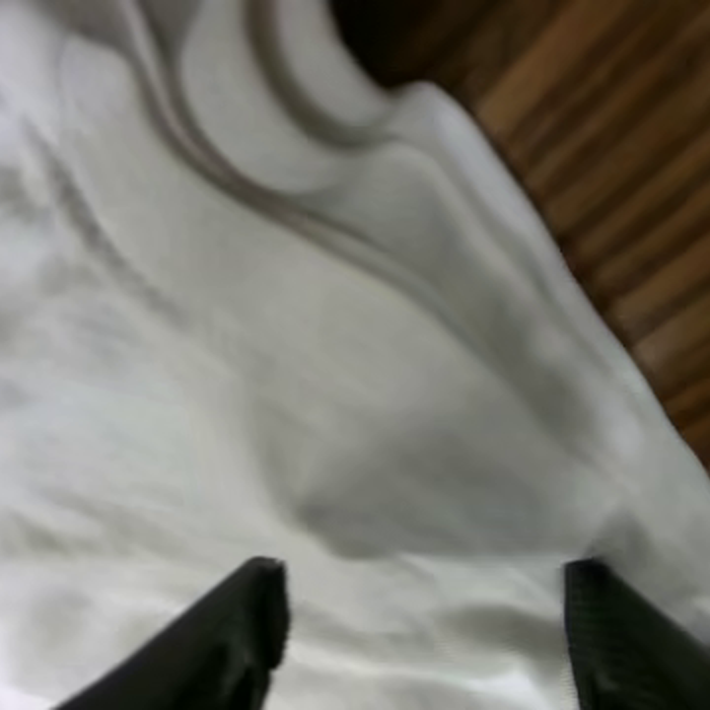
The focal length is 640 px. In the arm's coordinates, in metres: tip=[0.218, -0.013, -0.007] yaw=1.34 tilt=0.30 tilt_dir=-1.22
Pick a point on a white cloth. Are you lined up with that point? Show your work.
White cloth: at (221, 381)
Where the gripper would land: (435, 559)
Offset right in the image ≈ -0.031 m
Offset up in the image ≈ 0.029 m
Image right, in the arm's axes = (cos(yaw), sin(yaw)) = (cos(1.34), sin(1.34)) = (0.229, 0.973)
Image up, in the arm's axes = (-sin(yaw), cos(yaw)) = (-0.973, 0.229)
Move = offset right × image right + offset up × image up = -0.031 × (0.229, 0.973) + 0.029 × (-0.973, 0.229) = (-0.035, -0.024) m
New position = tip + move = (0.218, -0.013) + (-0.035, -0.024) = (0.183, -0.037) m
Length of the move = √((-0.035)² + (-0.024)²) = 0.042 m
Lined up (within 0.02 m)? 0.042 ≥ 0.02, so no
